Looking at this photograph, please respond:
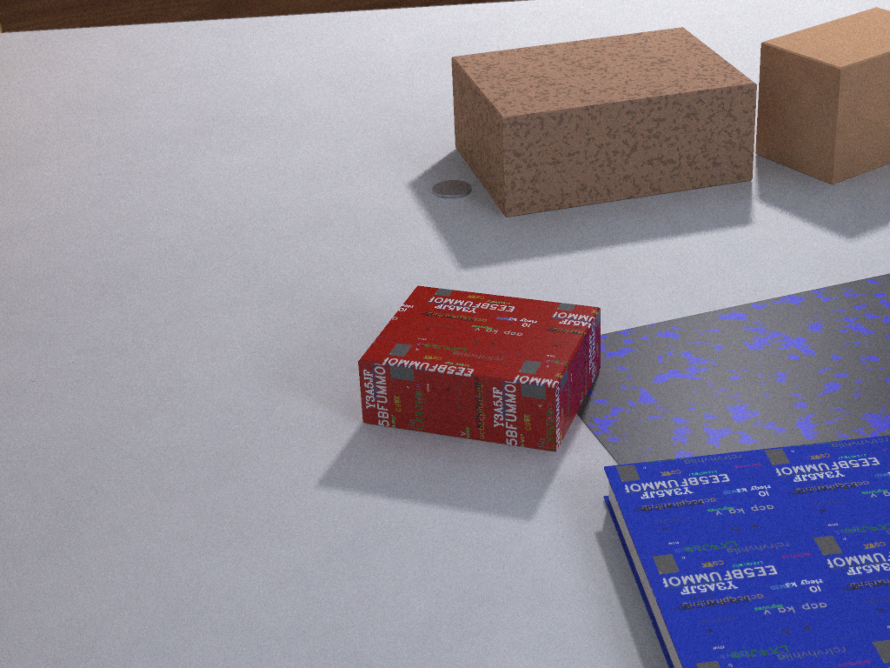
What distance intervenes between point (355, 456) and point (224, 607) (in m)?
0.102

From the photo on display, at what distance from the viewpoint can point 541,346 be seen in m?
0.654

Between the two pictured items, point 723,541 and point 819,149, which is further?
point 819,149

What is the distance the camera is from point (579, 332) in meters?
0.663

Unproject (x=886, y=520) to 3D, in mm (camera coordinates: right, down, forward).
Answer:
(154, 65, 568)

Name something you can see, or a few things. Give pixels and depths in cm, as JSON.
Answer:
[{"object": "coin", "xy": [452, 189], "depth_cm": 86.9}]

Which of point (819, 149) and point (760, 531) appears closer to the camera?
point (760, 531)

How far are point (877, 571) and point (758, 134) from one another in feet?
1.300

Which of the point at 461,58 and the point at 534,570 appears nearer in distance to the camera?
the point at 534,570

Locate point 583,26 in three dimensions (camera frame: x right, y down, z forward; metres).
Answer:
(0.094, -0.208, 1.107)

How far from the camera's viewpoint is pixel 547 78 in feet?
2.820

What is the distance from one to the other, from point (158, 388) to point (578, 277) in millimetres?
207

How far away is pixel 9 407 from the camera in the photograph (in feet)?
2.270

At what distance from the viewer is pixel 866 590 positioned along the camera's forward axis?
534mm

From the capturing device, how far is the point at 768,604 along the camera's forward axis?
53.0cm

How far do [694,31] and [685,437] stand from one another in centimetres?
50.8

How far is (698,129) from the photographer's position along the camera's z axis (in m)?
0.843

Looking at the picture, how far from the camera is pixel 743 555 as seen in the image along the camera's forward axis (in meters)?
0.554
